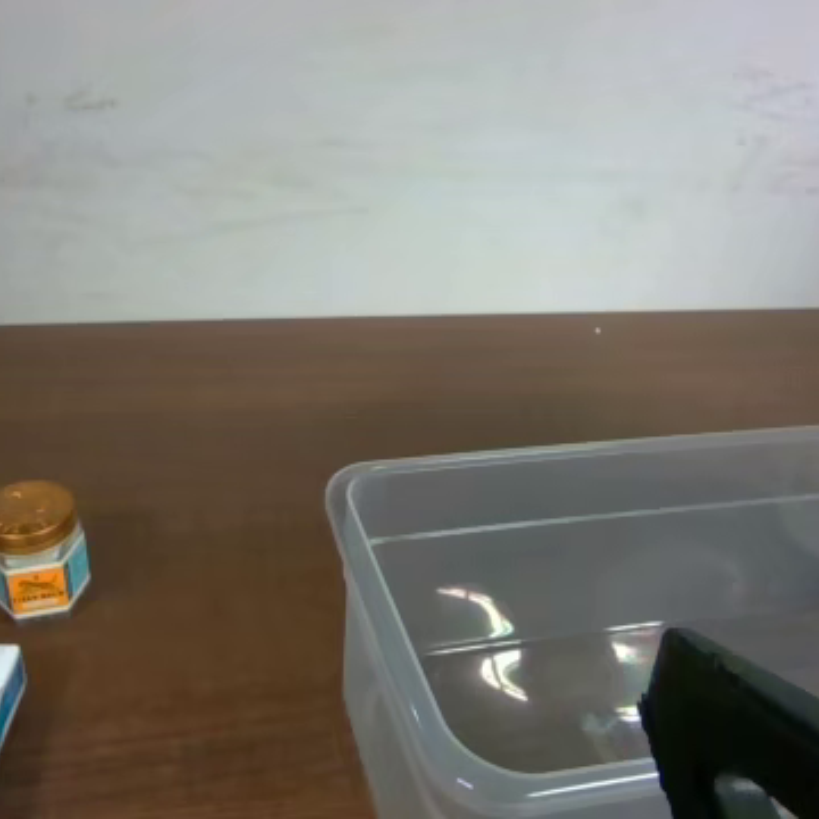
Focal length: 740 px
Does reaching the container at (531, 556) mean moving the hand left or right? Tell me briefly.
I'm going with right.
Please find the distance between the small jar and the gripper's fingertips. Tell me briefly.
Approximately 23.7 cm.
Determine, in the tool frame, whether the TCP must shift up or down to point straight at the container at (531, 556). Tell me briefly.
Move down.
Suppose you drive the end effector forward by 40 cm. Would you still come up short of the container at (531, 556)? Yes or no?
No
